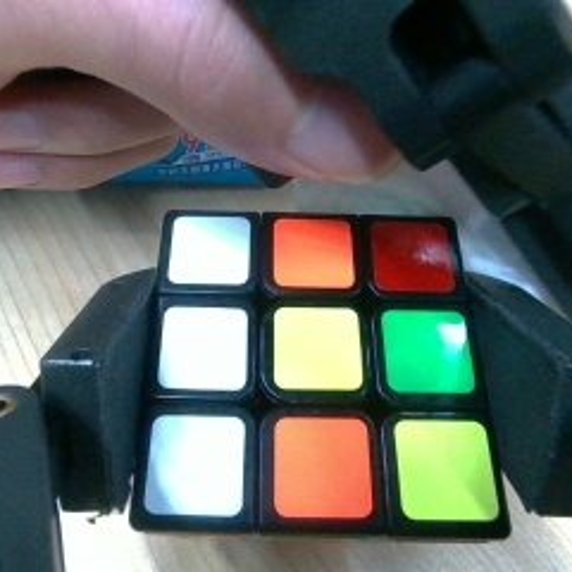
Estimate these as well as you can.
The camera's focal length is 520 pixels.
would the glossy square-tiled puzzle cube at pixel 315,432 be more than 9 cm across No.
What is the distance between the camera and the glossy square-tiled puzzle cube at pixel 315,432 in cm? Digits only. 7.3
